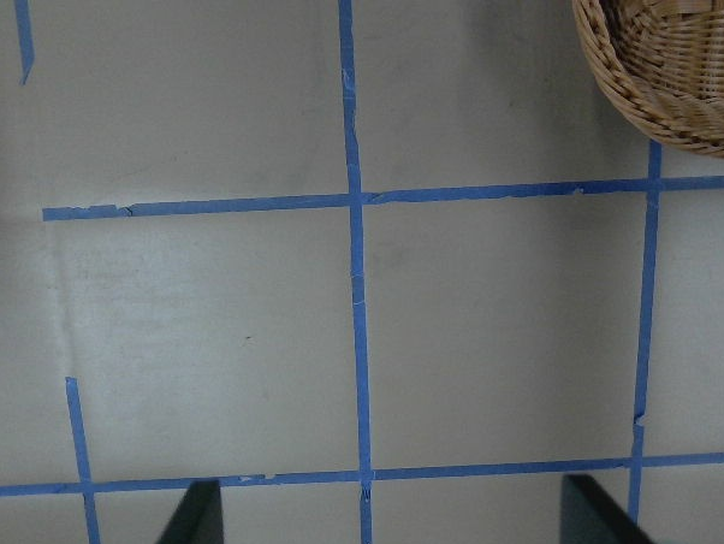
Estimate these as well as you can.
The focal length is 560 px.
> What is the lateral distance, with direction, from the gripper tips to the basket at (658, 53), in inches?
right: 8.6
> How far does the TCP still need to travel forward to reach the level of the basket, in inches? Just the number.
10.5
> Q: Based on the wrist camera image, which vertical direction must the end effector shift to point directly at the basket?
up
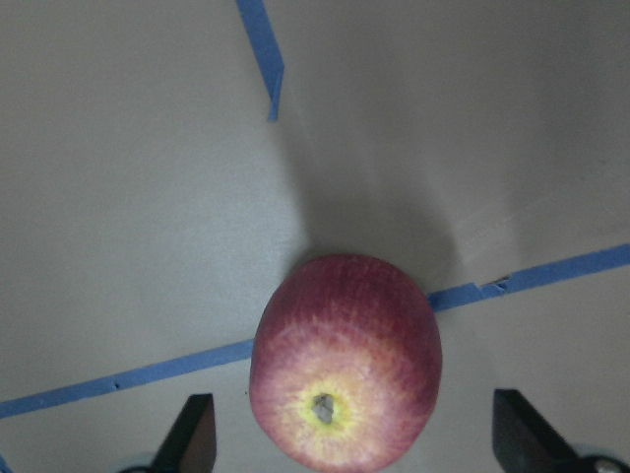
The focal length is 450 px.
> Q: Based on the wrist camera image, which vertical direction must the end effector shift to point directly at the red apple?
up
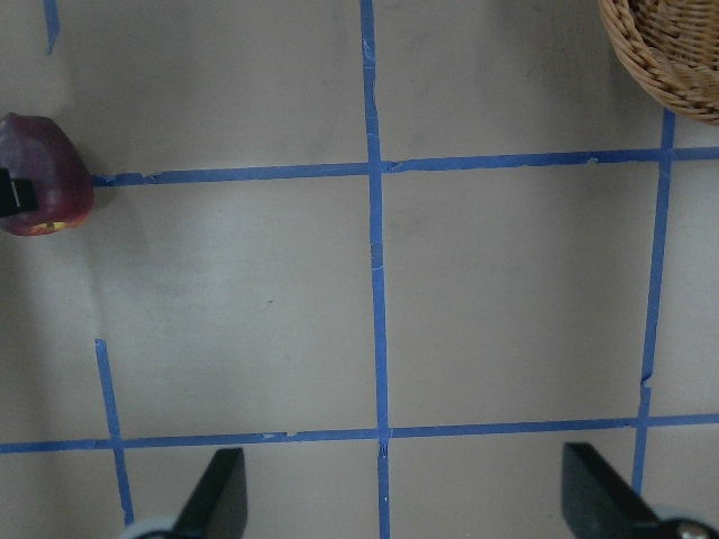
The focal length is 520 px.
> Q: Based on the wrist camera image, which vertical direction must the end effector shift to point directly at the basket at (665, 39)?
up
